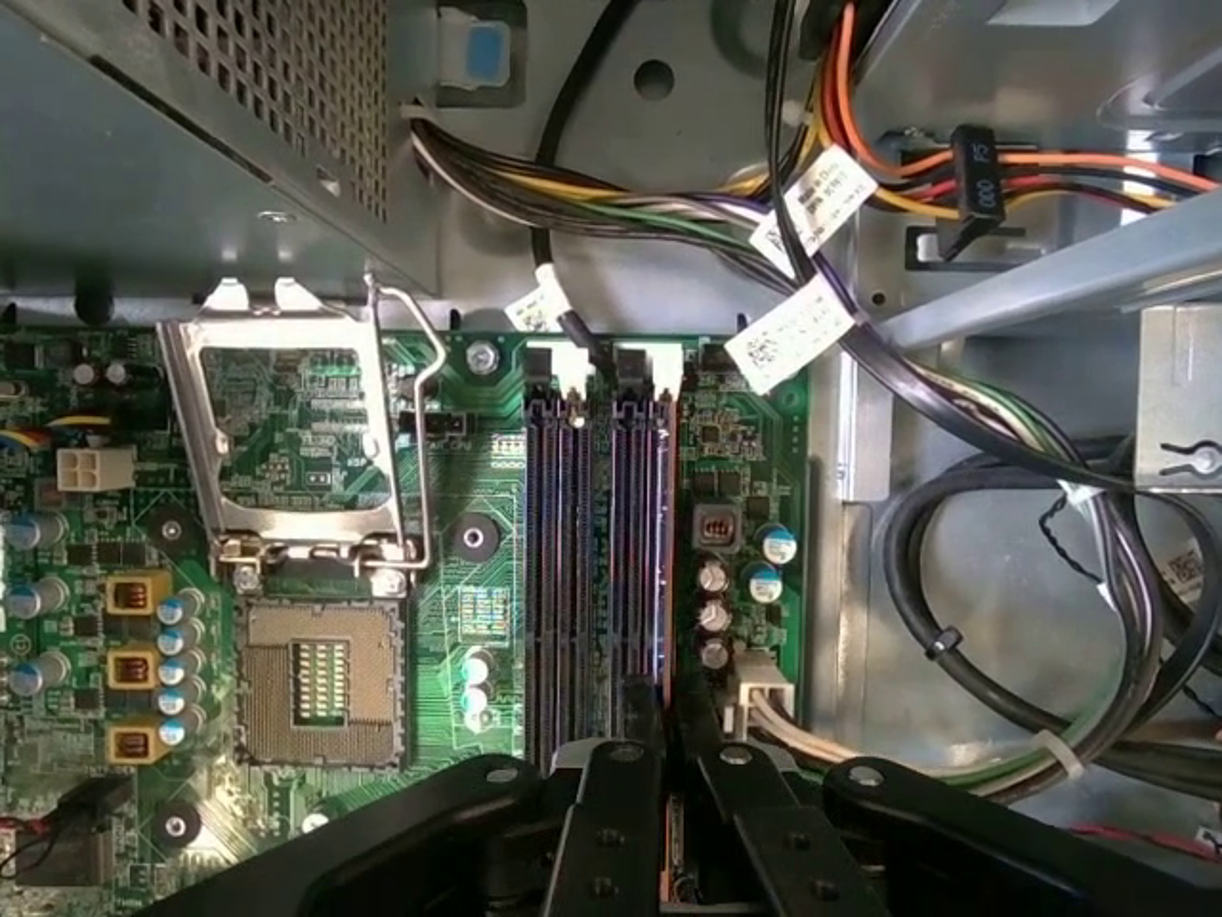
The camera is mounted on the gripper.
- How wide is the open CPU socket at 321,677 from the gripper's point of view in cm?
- ~4.0 cm
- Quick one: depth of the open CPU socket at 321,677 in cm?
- ~18.6 cm
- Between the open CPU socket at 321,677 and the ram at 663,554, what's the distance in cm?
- ~9.1 cm
